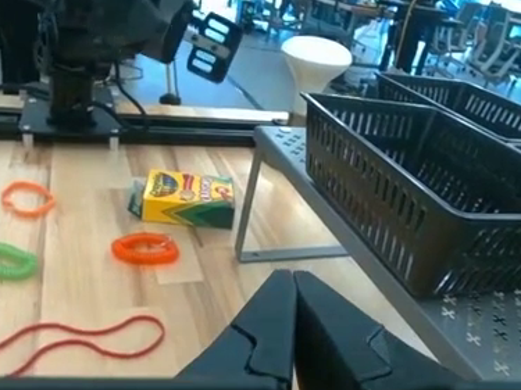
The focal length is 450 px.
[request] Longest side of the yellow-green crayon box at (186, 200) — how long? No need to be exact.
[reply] ~96 millimeters.
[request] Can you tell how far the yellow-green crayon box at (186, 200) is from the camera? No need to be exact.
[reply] ~475 millimeters.
